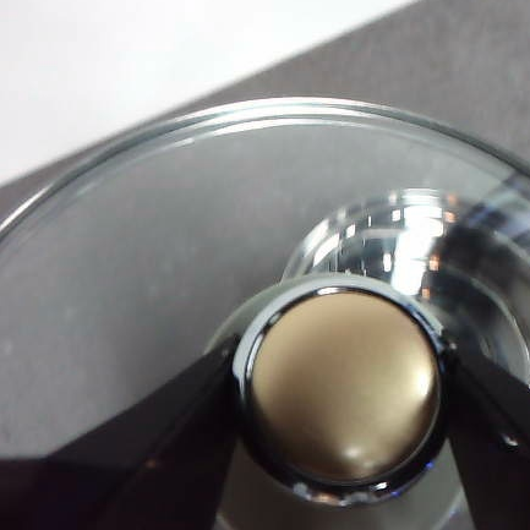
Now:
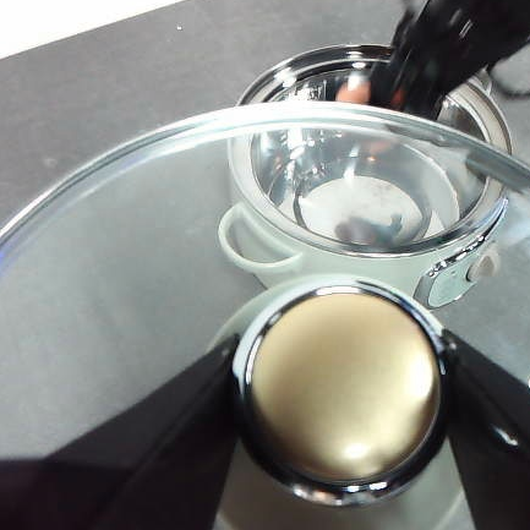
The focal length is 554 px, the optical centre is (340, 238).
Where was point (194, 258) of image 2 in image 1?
hidden
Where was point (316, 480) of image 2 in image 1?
moved
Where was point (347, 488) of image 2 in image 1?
moved
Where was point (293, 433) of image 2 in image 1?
moved
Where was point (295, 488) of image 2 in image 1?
moved
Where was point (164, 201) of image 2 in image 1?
hidden
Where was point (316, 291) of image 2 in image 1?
moved
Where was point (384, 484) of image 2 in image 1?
moved
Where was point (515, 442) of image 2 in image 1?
on the gripper
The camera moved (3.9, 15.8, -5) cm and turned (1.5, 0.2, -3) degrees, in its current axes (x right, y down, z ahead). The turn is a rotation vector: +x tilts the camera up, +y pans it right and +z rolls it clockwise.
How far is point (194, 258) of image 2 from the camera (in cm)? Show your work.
In image 1: hidden, so can't triangulate
Depth by eye: about 53.9 cm
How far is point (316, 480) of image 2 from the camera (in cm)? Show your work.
In image 1: it moved, so can't triangulate
Depth by eye: about 9.8 cm
